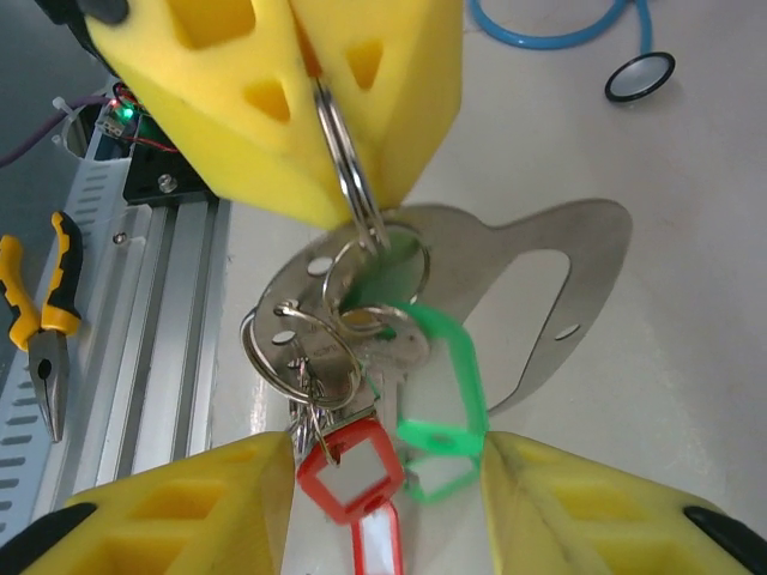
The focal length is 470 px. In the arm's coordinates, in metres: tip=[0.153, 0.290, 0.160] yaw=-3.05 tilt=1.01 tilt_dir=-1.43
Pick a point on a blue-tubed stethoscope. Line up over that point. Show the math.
Blue-tubed stethoscope: pixel (642, 74)
Where the gripper would land: (409, 519)
Gap right in the picture ≈ 0.175 m
Gap up in the picture ≈ 0.284 m
Picture right, in the arm's axes = (cos(yaw), sin(yaw)) = (cos(-3.05), sin(-3.05)) = (-0.996, -0.091)
Picture up, in the arm's axes = (-sin(yaw), cos(yaw)) = (0.091, -0.996)
Move = gap right × picture right + gap up × picture up = 0.175 × (-0.996, -0.091) + 0.284 × (0.091, -0.996) = (-0.148, -0.299) m
Goal = tip + move = (0.153, 0.290) + (-0.148, -0.299) = (0.005, -0.009) m
Distance to move = √((-0.148)² + (-0.299)²) = 0.334 m
Lined up before the move (within 0.02 m)? 0.334 ≥ 0.02, so no
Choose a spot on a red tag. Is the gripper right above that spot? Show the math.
Red tag: pixel (376, 542)
Where the gripper would land: (409, 519)
Gap right in the picture ≈ -0.014 m
Gap up in the picture ≈ -0.011 m
Picture right, in the arm's axes = (cos(yaw), sin(yaw)) = (cos(-3.05), sin(-3.05)) = (-0.996, -0.091)
Picture up, in the arm's axes = (-sin(yaw), cos(yaw)) = (0.091, -0.996)
Move = gap right × picture right + gap up × picture up = -0.014 × (-0.996, -0.091) + (-0.011) × (0.091, -0.996) = (0.013, 0.012) m
Goal = tip + move = (0.153, 0.290) + (0.013, 0.012) = (0.166, 0.302) m
Distance to move = √(0.013² + 0.012²) = 0.018 m
Lined up (within 0.02 m)? 0.018 < 0.02, so yes
